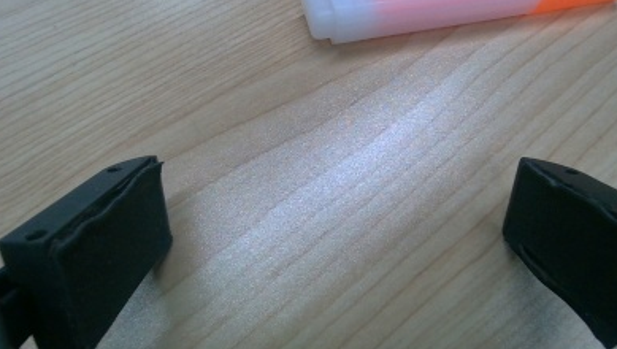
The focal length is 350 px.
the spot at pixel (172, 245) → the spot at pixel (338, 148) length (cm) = 5.5
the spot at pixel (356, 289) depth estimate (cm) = 9.0
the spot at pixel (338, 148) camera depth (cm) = 10.6
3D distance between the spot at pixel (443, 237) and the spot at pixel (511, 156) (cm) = 3.6
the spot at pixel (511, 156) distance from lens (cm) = 10.5
